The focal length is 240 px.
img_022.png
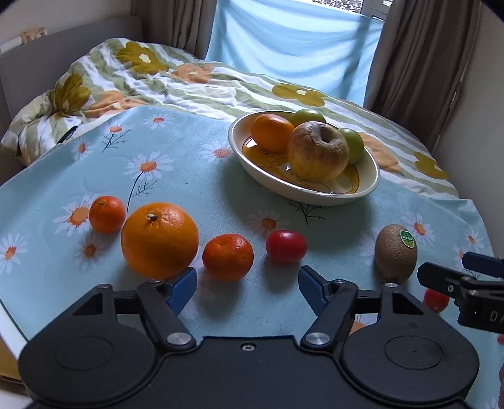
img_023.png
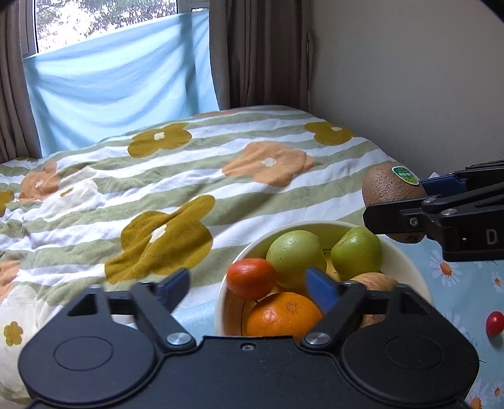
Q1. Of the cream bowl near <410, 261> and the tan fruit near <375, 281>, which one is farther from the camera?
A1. The cream bowl

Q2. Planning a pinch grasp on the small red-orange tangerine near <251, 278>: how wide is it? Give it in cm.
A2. 3.9 centimetres

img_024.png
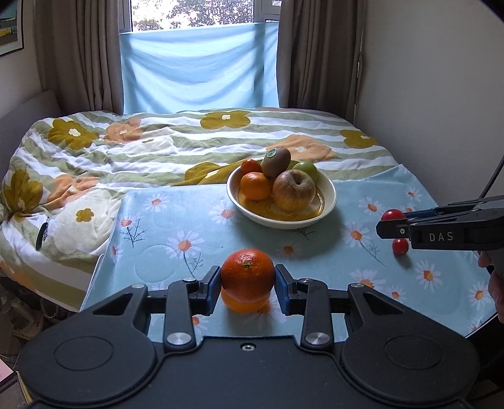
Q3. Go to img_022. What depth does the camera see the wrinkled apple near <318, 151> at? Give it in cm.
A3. 22.4 centimetres

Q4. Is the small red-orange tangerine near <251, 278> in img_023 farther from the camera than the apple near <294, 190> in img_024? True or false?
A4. False

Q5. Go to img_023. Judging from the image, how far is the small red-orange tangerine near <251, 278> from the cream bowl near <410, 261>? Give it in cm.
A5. 16.3 centimetres

